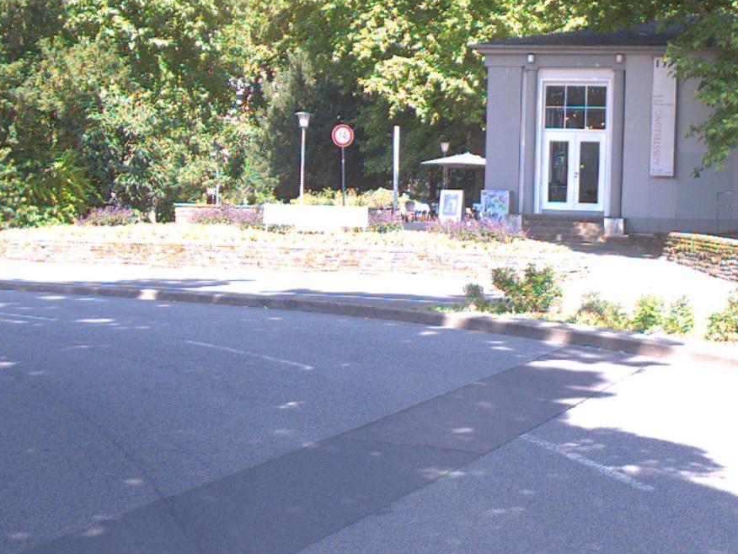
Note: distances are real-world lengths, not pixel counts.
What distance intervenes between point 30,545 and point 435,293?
14779 millimetres

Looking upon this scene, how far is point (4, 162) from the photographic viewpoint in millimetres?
32758

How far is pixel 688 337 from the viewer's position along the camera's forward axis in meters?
14.2

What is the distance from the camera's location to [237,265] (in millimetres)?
28151

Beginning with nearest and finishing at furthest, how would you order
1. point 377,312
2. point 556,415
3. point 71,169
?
1. point 556,415
2. point 377,312
3. point 71,169

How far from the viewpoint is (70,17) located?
34.1 meters

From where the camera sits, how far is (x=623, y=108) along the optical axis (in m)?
37.1

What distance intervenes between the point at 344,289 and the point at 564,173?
24437 millimetres

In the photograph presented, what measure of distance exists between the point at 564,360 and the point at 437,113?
189 ft

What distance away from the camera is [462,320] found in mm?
17152

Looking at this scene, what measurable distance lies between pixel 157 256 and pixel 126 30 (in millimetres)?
10710

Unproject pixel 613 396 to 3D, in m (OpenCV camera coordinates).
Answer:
(2.03, 0.95, 11.20)

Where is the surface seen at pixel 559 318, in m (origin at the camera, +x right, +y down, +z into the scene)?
(2.32, 0.48, 16.51)

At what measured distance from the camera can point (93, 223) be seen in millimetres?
32232

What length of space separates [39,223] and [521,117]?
1337cm

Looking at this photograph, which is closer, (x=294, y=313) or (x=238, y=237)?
(x=294, y=313)

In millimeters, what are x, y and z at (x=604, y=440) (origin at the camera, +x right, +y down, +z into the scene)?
(1614, 1066, 9278)

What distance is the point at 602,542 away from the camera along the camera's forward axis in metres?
6.58

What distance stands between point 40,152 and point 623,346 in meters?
22.6

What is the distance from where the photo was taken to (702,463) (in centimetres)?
836

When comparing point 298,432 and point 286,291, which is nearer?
point 298,432

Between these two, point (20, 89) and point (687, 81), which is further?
point (687, 81)

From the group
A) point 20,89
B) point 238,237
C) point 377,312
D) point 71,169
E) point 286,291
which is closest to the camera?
point 377,312
